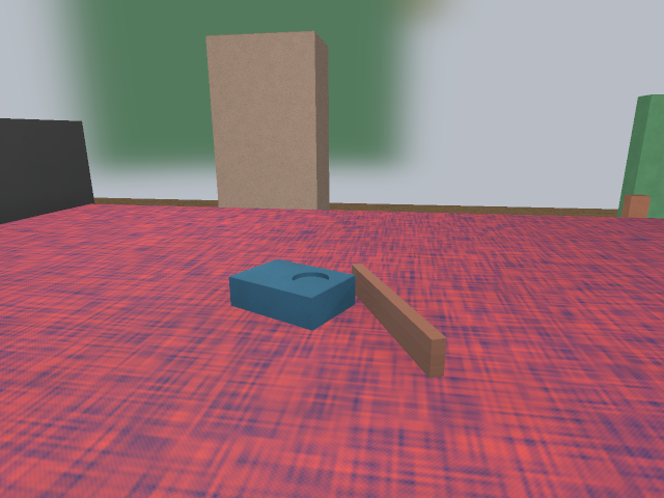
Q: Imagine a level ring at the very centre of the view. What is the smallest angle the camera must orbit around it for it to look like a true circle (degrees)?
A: About 75 deg.
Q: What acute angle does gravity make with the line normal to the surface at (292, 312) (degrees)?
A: About 90 deg.
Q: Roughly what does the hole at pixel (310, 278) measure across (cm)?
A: About 3cm.
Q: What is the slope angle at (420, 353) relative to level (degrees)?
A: About 90 deg.
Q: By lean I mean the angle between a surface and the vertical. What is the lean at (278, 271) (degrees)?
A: About 90 deg.
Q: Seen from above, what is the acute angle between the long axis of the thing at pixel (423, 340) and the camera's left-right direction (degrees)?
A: About 75 deg.
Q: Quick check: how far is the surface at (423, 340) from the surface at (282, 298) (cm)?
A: About 11cm.
